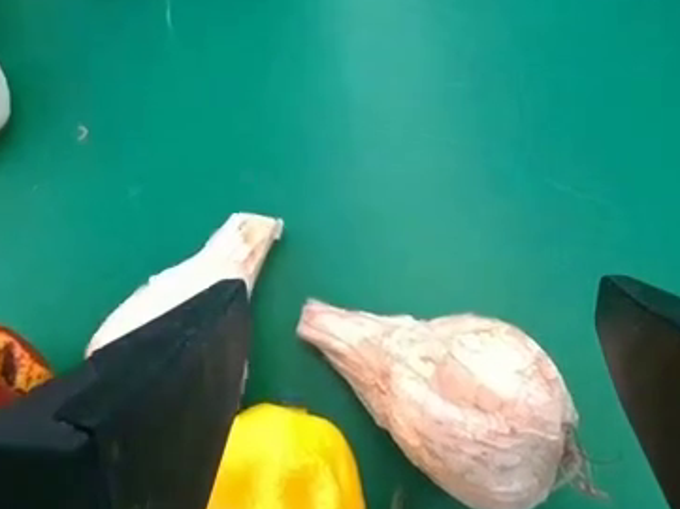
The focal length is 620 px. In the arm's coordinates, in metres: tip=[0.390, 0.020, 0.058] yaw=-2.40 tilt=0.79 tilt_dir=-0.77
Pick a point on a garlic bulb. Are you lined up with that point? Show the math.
Garlic bulb: pixel (458, 394)
Where the gripper would land if it went straight down: (413, 352)
Error right in the picture ≈ 0.009 m
Error up in the picture ≈ -0.010 m
Picture right, in the arm's axes = (cos(yaw), sin(yaw)) = (cos(-2.40), sin(-2.40)) = (-0.737, -0.675)
Picture up, in the arm's axes = (-sin(yaw), cos(yaw)) = (0.675, -0.737)
Move = error right × picture right + error up × picture up = 0.009 × (-0.737, -0.675) + (-0.010) × (0.675, -0.737) = (-0.013, 0.001) m
New position = tip + move = (0.390, 0.020) + (-0.013, 0.001) = (0.377, 0.021) m
Length of the move = √((-0.013)² + 0.001²) = 0.013 m
Lined up (within 0.02 m)? 0.013 < 0.02, so yes
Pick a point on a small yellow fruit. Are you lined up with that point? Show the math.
Small yellow fruit: pixel (281, 474)
Where the gripper would land if it went straight down: (413, 352)
Error right in the picture ≈ -0.028 m
Error up in the picture ≈ -0.026 m
Picture right, in the arm's axes = (cos(yaw), sin(yaw)) = (cos(-2.40), sin(-2.40)) = (-0.737, -0.675)
Picture up, in the arm's axes = (-sin(yaw), cos(yaw)) = (0.675, -0.737)
Move = error right × picture right + error up × picture up = -0.028 × (-0.737, -0.675) + (-0.026) × (0.675, -0.737) = (0.003, 0.038) m
New position = tip + move = (0.390, 0.020) + (0.003, 0.038) = (0.393, 0.058) m
Length of the move = √(0.003² + 0.038²) = 0.038 m
Lined up (within 0.02 m)? 0.038 ≥ 0.02, so no
